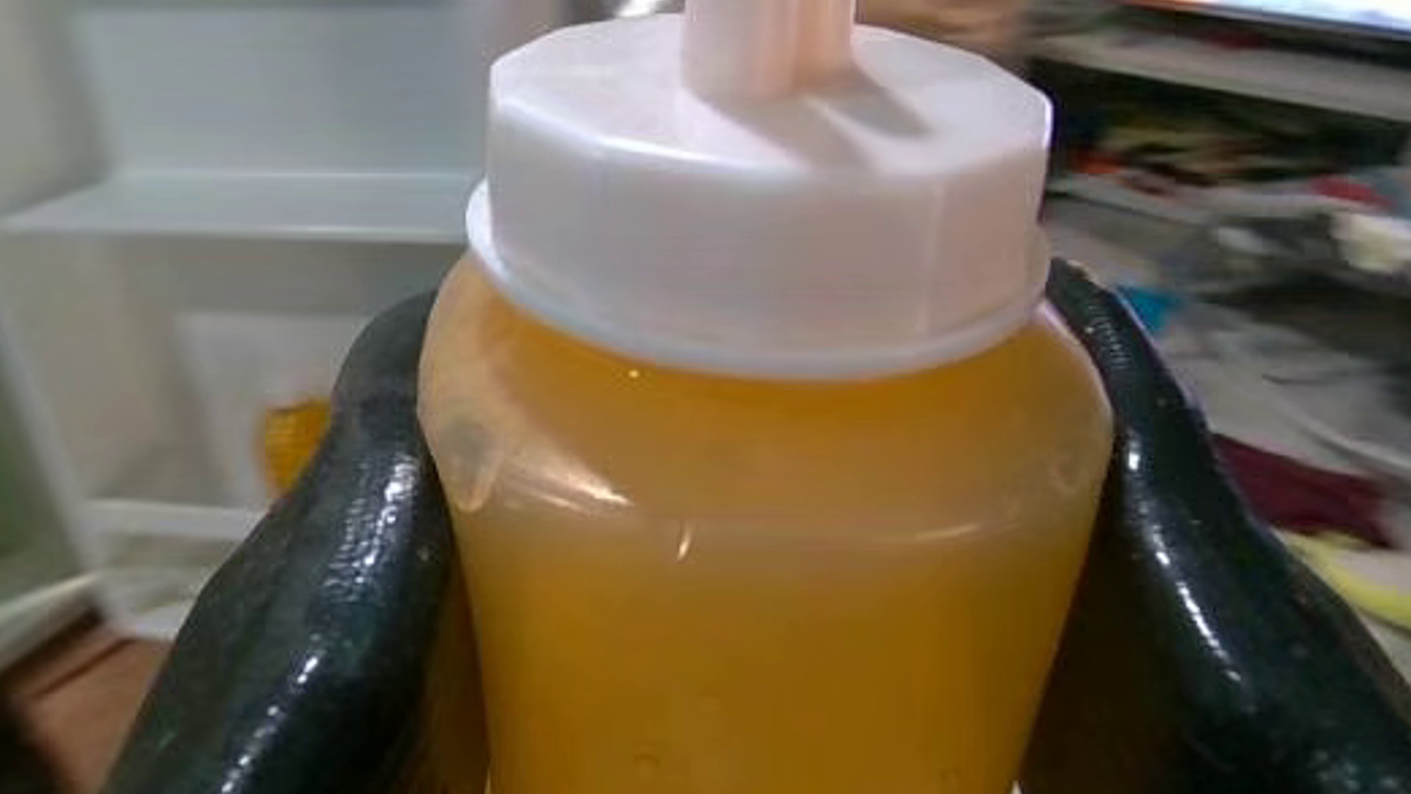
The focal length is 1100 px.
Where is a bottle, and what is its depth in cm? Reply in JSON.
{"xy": [767, 426], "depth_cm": 6.0}
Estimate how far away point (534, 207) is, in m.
0.063
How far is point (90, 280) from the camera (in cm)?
72.9
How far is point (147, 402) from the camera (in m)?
0.790
